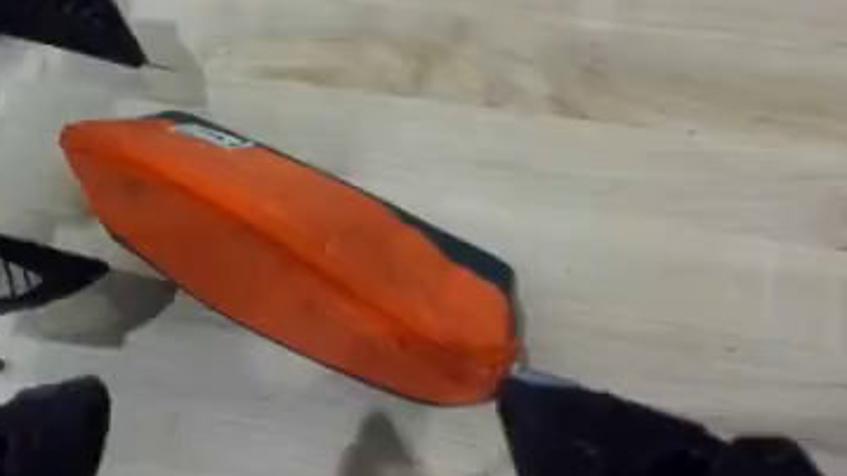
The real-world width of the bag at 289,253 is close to 8.3 cm.
